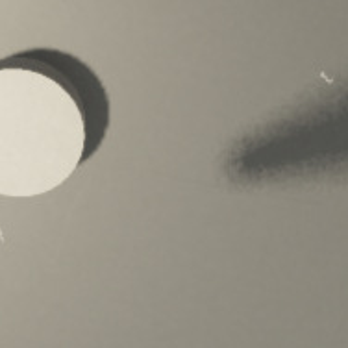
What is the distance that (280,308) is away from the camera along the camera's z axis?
0.860 ft

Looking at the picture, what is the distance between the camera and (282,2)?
0.747 feet

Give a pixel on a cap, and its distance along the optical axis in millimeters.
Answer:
[17, 126], 222 millimeters

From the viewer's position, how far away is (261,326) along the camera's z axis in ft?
0.867

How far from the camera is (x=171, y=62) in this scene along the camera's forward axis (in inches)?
9.10

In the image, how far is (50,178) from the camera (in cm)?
22.8

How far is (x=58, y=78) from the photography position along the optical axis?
223 mm
